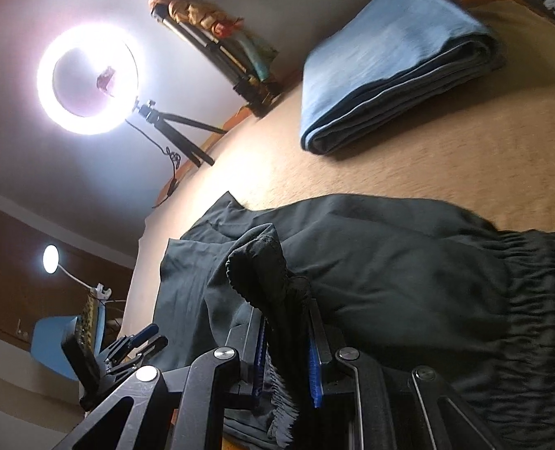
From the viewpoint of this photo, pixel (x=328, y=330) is 9.1 cm away.
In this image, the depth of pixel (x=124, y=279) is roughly 177.7 cm.
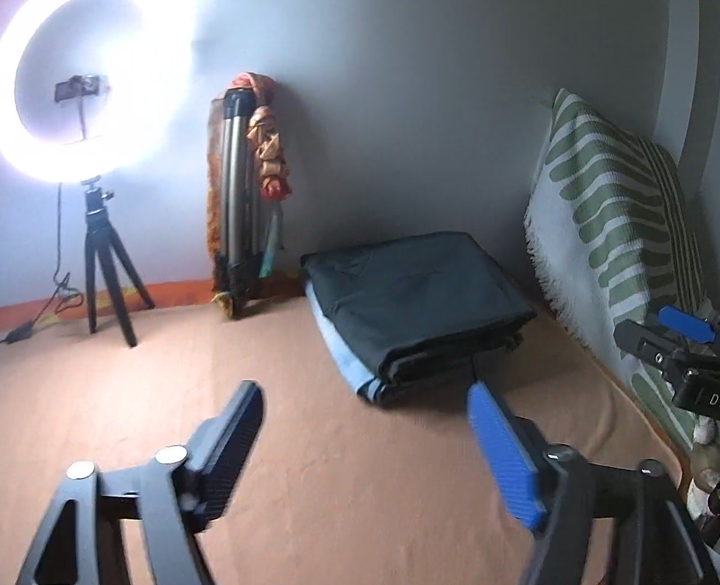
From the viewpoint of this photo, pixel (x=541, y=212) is 58.9 cm away.
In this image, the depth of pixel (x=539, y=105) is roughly 54.9 cm.
